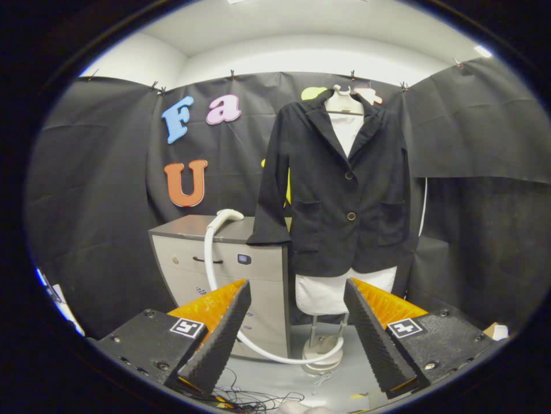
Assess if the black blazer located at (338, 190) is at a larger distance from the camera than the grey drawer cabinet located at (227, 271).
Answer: no
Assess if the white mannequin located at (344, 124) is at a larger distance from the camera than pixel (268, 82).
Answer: no
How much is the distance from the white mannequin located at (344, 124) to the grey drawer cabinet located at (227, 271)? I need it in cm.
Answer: 65.9 cm
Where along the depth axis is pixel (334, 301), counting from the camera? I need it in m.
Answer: 0.490 m
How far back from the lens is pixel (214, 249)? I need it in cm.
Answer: 55.8 cm
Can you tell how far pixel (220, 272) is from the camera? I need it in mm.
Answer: 576 mm
